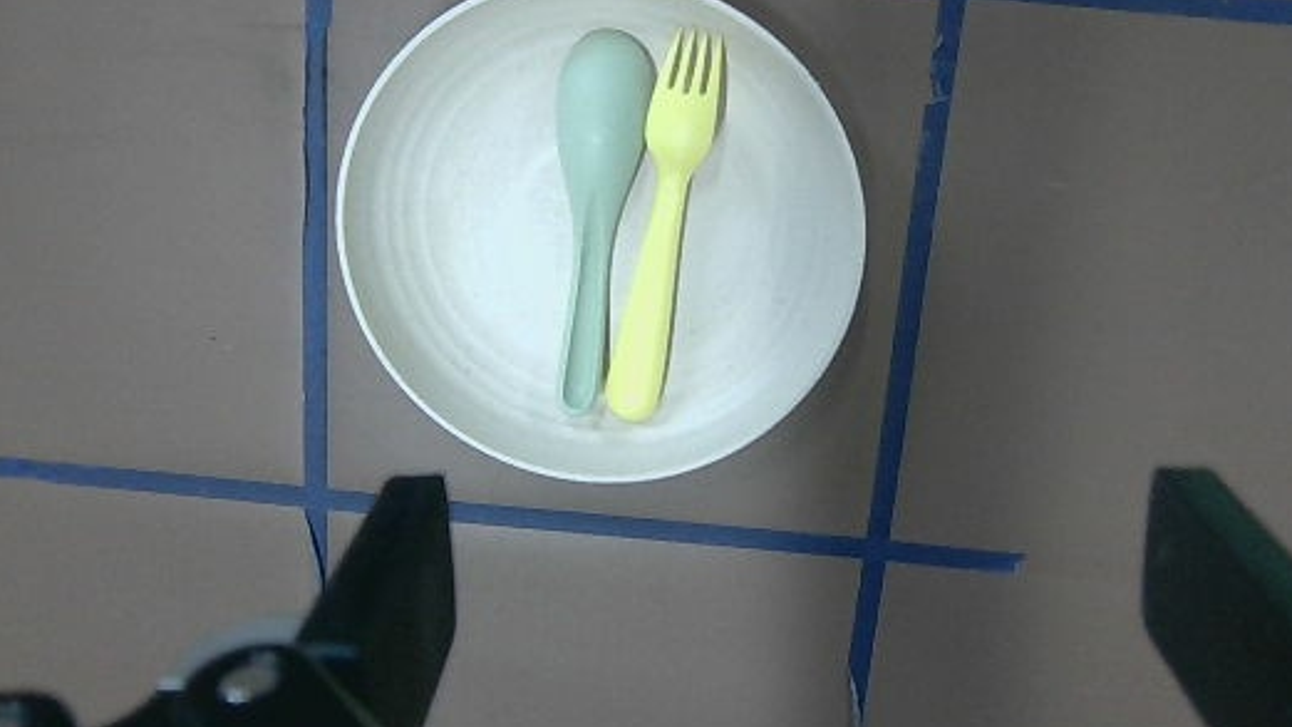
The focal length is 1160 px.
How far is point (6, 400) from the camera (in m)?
0.483
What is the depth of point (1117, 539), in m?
0.490
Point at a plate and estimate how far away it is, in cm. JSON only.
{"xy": [452, 214], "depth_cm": 45.7}
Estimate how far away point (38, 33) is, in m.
0.444
